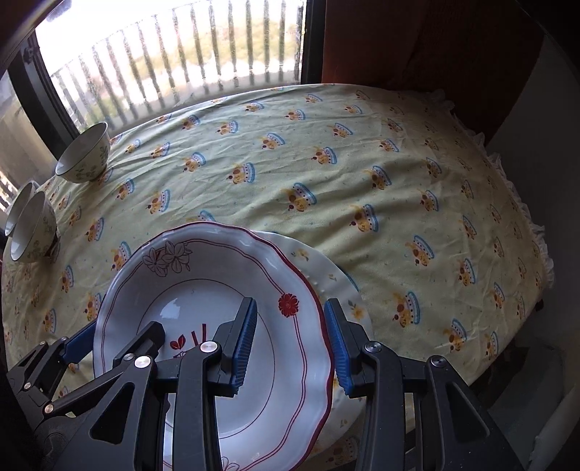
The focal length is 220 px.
Query: Is the spot at pixel (290, 399) more in the foreground than the spot at pixel (250, 97)? Return a boolean.
Result: true
Query: Can you tell if the spot at pixel (361, 88) is closer to the camera than the spot at pixel (208, 293)? Return a boolean.
Result: false
Query: From this vantage point, how far off is the spot at pixel (327, 229)? In centimetres, please. A rough figure will do.
Result: 24 cm
